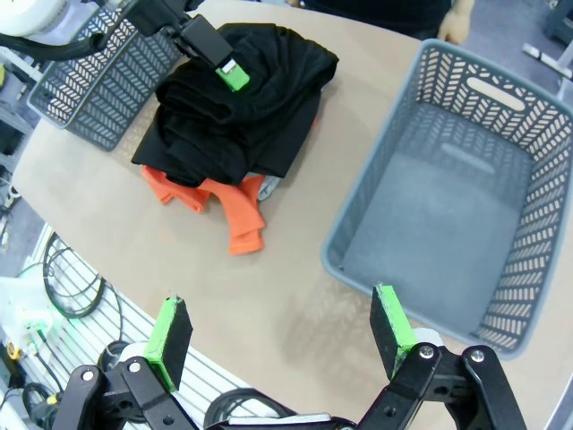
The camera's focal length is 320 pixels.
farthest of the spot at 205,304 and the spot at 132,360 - The spot at 205,304
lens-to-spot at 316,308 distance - 40cm
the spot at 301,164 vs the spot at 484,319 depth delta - 11cm
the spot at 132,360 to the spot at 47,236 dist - 87cm
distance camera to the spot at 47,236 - 72cm
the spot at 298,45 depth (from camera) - 39cm
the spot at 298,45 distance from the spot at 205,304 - 37cm
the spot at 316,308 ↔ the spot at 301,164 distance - 20cm
